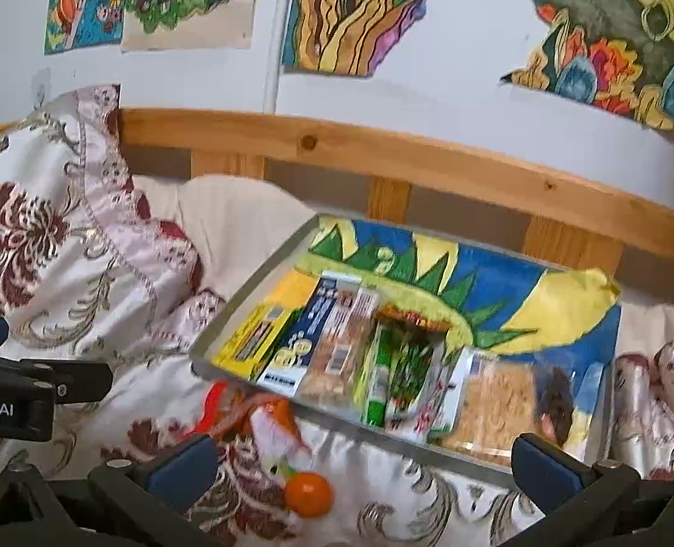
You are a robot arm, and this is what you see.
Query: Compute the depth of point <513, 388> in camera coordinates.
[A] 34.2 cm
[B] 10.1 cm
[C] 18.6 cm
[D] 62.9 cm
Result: [A] 34.2 cm
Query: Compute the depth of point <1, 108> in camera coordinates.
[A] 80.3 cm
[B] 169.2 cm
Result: [A] 80.3 cm
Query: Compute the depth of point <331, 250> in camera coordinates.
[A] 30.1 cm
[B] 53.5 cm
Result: [B] 53.5 cm
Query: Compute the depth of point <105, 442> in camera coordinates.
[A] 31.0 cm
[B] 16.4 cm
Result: [A] 31.0 cm
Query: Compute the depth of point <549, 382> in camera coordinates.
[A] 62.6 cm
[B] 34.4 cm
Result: [B] 34.4 cm
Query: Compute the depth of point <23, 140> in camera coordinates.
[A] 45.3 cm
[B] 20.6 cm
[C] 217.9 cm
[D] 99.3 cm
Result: [A] 45.3 cm
